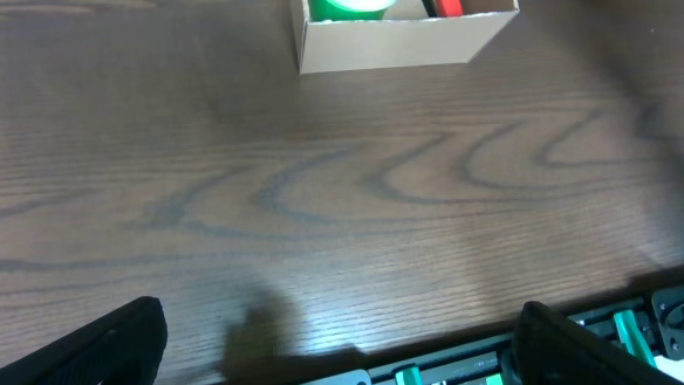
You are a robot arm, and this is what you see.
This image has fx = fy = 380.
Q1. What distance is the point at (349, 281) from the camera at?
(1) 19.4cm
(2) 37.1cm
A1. (2)

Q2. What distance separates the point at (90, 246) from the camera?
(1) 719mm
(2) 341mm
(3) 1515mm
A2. (2)

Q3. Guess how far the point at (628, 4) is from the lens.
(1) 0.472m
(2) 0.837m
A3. (1)

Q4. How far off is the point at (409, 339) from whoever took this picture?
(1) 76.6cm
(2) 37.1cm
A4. (2)

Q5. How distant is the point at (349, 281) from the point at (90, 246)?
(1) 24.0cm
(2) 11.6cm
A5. (1)

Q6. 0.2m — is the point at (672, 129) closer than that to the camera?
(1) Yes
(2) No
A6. (2)

